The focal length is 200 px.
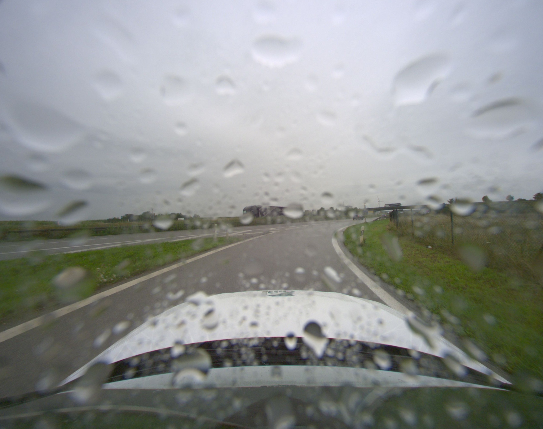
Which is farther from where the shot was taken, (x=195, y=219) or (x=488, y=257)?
(x=195, y=219)

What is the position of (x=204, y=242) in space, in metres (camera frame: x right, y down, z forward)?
(-3.84, 1.55, 11.05)

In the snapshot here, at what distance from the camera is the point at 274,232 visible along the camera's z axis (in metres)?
17.8

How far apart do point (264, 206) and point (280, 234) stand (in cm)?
3181

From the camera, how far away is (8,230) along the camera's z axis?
569 inches

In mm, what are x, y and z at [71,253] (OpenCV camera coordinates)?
(-7837, 1534, 7796)

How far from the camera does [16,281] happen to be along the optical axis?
521cm

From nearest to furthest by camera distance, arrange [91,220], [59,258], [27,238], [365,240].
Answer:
[59,258] → [365,240] → [27,238] → [91,220]

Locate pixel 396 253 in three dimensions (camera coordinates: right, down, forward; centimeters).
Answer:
(453, 150, 762)

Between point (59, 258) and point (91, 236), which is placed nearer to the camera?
point (59, 258)

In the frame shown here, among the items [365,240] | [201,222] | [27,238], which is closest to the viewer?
[365,240]

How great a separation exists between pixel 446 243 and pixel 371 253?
2799 mm

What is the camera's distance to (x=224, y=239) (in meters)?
11.7

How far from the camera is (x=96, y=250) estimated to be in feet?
26.7

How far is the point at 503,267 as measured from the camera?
16.2 feet

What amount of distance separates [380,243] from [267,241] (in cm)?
594

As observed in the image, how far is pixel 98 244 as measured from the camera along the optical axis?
11254 millimetres

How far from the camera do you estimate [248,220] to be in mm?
32532

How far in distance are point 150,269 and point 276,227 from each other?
62.0 ft

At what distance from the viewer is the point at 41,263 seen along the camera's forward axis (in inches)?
264

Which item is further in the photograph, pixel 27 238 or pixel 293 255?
pixel 27 238

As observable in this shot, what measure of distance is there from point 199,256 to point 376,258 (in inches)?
244

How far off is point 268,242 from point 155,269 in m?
6.37
